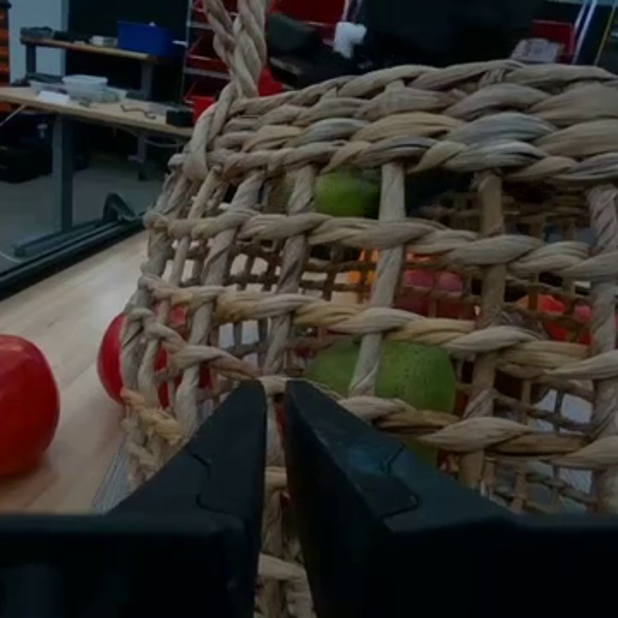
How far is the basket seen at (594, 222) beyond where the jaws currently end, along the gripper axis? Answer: Close to 0.3 in.
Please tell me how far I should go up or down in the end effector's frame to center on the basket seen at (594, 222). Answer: Move 1.4 in up.
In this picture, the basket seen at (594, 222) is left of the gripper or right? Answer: The basket seen at (594, 222)? right.
